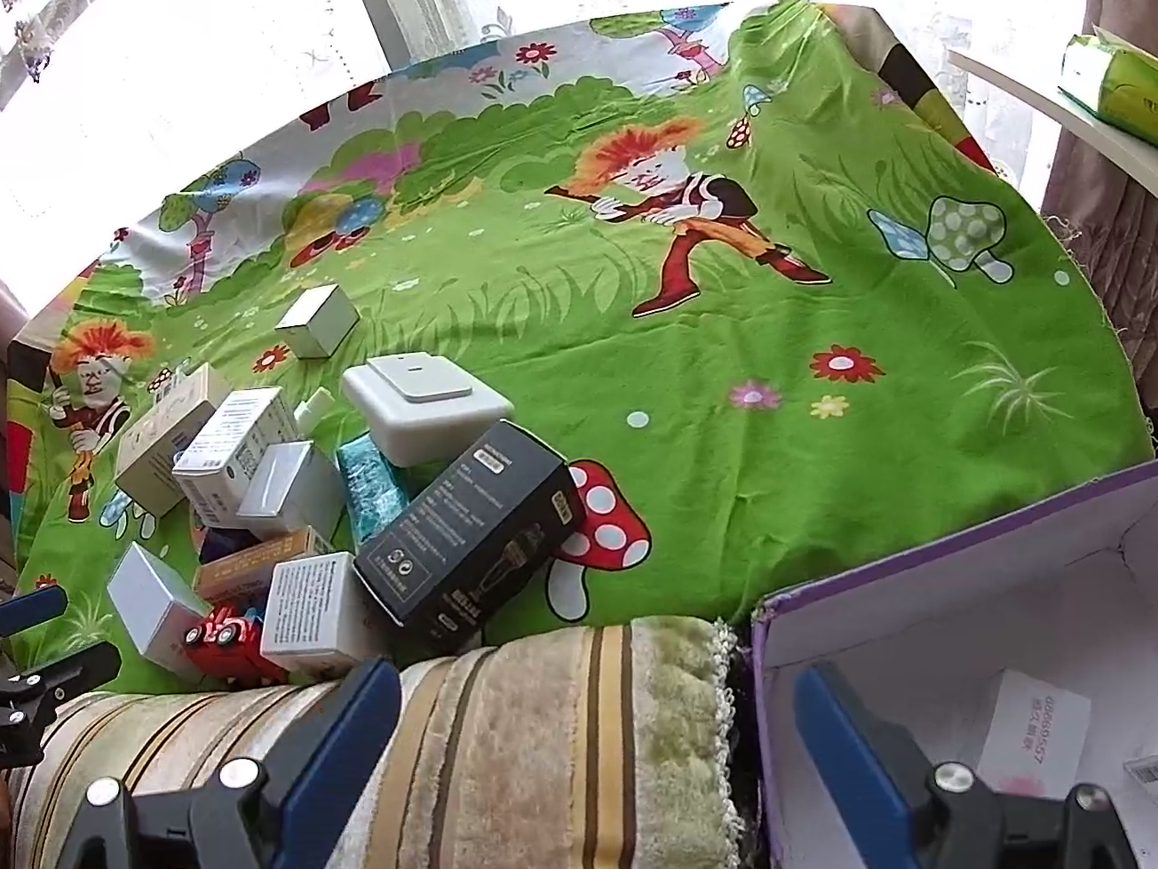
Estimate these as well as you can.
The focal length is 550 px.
[request] Verify: width of the black box at (495, 515) > 2cm?
[reply] Yes
[request] Which is farther from the spot the photo was taken from, the black box at (495, 515) or the white box at (425, 407)?
[reply] The white box
[request] What's the span of the black box at (495, 515) along its longest direction?
[reply] 8.2cm
[request] how far between the black box at (495, 515) and the white box at (425, 407)
[reply] 7.0cm
